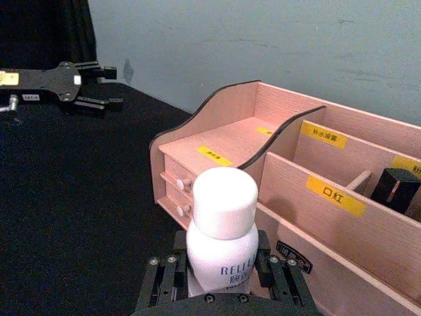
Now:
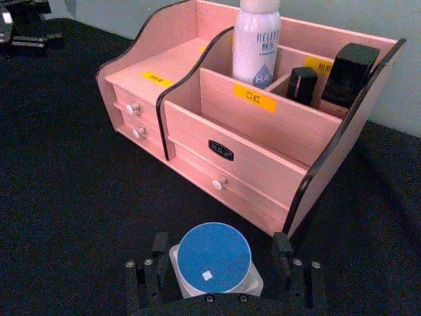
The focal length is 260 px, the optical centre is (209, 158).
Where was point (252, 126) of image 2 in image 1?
[324, 227]
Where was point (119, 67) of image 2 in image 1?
[174, 138]
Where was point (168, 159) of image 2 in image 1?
hidden
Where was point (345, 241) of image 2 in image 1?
out of view
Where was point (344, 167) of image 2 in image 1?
out of view
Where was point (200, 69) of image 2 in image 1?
[267, 153]
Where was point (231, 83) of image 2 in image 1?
[305, 175]
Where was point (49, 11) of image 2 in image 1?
[115, 78]
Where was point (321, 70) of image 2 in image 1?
[417, 173]
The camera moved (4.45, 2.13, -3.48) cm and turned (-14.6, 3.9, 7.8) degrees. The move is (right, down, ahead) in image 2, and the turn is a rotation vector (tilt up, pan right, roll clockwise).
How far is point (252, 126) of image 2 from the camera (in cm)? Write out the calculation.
Same point in image 1: (324, 227)
Lens distortion: small
With the camera's turn undone = (324, 227) rotated by (14.6, -3.9, -7.8) degrees = (304, 144)
Parallax in x = 304 − 252 = 52 px
Pixels from centre = 304 − 209 = 95 px
Depth = (focal length × move right − pixels from centre × move ahead) / parallax = (260 × 4.45 − 95 × (-3.48)) / 52 = (1157 − (-330.6)) / 52 = 1487.6 / 52 = 28.6 cm
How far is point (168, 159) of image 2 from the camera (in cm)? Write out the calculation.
Same point in image 1: hidden, so can't triangulate
Depth by eye ≈ 31.9 cm
